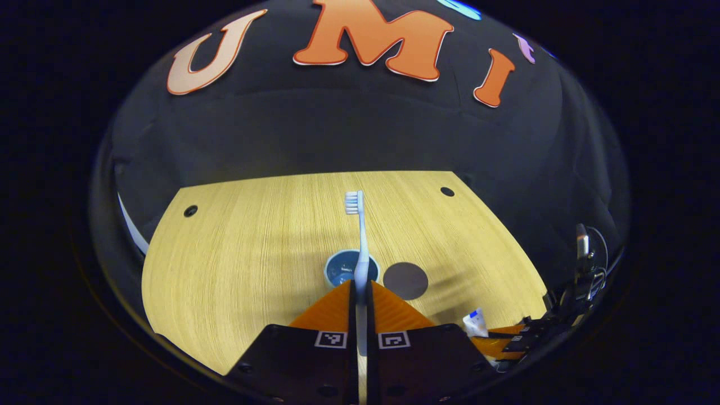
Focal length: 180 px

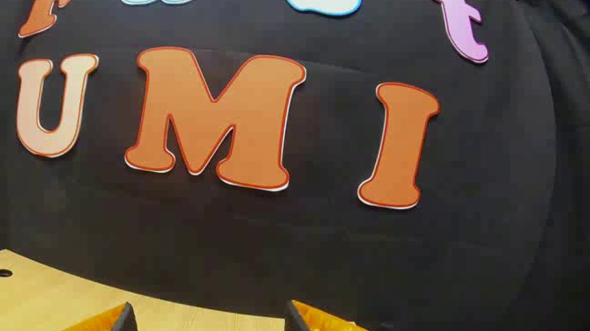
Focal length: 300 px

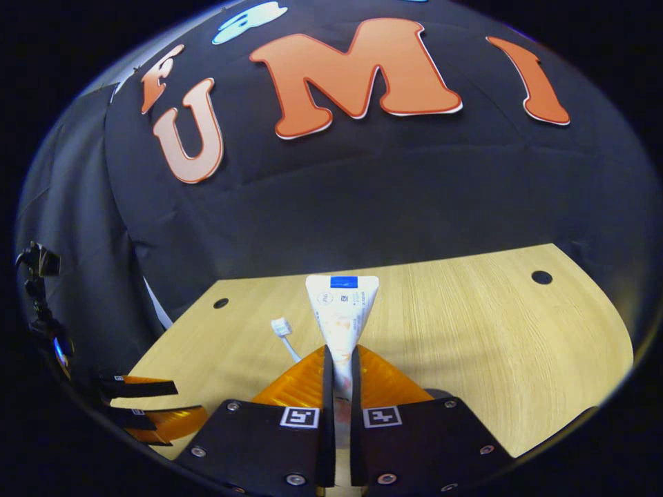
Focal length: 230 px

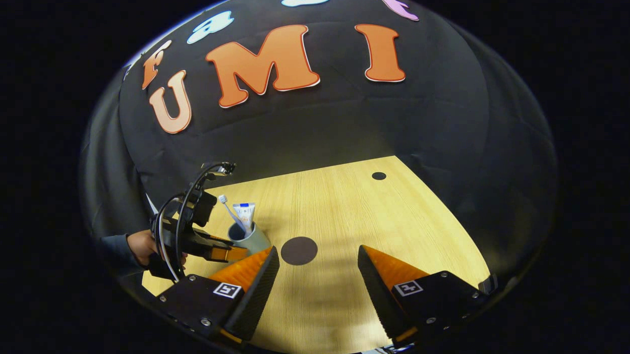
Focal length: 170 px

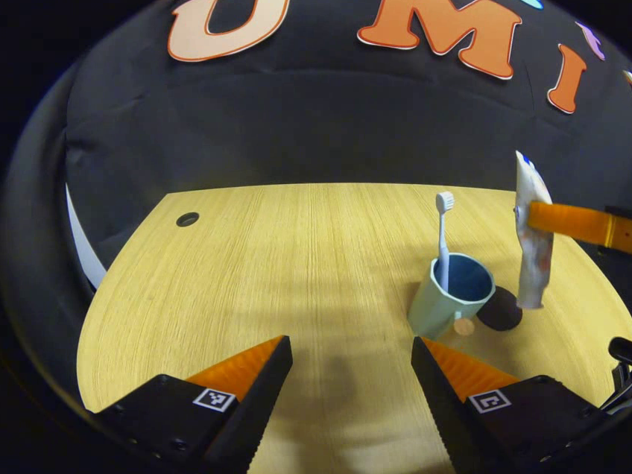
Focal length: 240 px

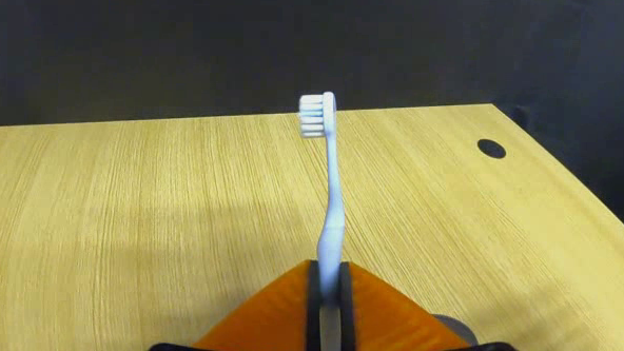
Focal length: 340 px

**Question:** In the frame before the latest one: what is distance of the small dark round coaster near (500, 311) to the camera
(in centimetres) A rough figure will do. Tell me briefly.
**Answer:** 27 centimeters, roughly.

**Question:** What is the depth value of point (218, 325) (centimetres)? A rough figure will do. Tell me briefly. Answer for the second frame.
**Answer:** Maybe 54 centimeters.

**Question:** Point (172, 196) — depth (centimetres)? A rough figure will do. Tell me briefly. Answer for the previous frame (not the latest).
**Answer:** The camera is 56 centimeters from point (172, 196).

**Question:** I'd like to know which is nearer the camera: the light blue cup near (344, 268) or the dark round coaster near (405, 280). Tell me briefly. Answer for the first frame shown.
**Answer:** That would be the light blue cup.

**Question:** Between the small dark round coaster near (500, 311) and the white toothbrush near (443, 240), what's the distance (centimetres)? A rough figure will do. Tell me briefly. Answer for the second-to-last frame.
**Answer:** Just about 20 centimeters.

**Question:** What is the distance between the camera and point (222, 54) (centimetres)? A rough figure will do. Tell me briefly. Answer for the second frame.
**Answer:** About 57 centimeters from the camera.

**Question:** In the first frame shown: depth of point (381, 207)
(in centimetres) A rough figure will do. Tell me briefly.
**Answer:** The camera is 48 centimeters from point (381, 207).

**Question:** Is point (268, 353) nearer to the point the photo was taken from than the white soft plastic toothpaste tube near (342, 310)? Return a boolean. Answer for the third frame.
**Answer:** false

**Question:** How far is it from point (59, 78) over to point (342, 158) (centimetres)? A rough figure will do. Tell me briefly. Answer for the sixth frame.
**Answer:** 40 centimeters or so.

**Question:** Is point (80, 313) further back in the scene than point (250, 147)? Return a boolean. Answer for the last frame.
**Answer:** false

